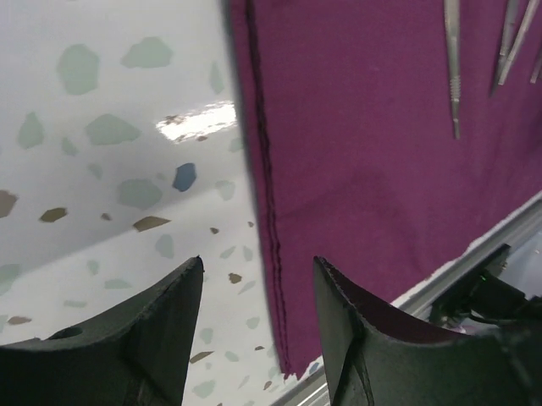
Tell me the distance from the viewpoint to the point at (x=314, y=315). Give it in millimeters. 290
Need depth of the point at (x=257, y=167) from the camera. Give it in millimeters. 191
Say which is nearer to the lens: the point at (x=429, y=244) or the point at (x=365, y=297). point at (x=365, y=297)
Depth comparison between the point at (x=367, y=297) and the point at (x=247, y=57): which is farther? point at (x=247, y=57)
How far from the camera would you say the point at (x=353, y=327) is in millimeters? 78
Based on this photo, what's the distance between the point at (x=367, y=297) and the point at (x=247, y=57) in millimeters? 125
